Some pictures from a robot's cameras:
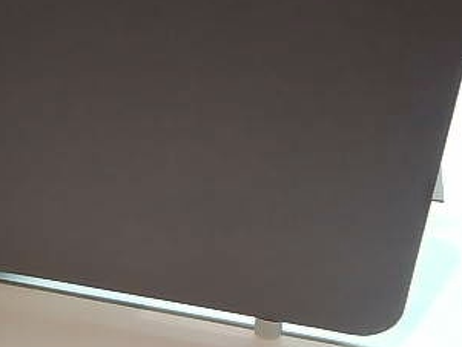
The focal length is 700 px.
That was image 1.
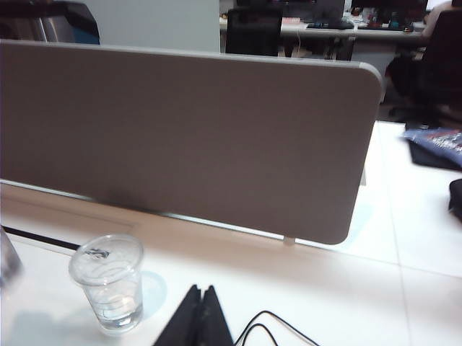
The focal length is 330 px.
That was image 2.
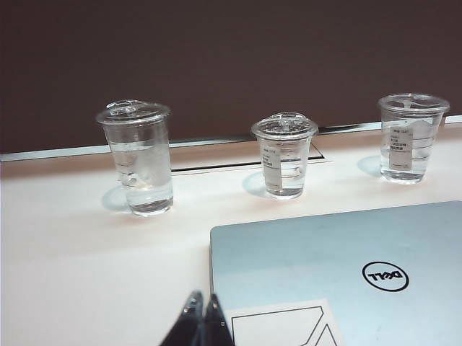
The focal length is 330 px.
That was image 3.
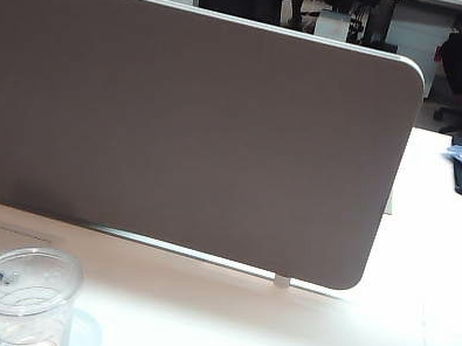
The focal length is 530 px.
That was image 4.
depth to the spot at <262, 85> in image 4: 605 mm
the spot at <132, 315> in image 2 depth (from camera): 482 mm
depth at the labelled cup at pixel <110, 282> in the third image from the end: 421 mm
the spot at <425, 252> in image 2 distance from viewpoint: 628 mm
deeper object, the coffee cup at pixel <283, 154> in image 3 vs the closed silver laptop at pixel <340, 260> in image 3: the coffee cup
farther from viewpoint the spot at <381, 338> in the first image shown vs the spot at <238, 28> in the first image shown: the spot at <381, 338> in the first image shown
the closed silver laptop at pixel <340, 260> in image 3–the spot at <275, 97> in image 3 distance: 445 mm
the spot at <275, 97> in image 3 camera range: 704 mm
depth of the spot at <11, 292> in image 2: 544 mm
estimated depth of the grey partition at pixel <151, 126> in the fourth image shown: 673 mm
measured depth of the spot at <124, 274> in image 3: 369 mm
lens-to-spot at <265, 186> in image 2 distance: 589 mm
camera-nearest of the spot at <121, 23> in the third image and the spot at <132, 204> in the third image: the spot at <132, 204> in the third image
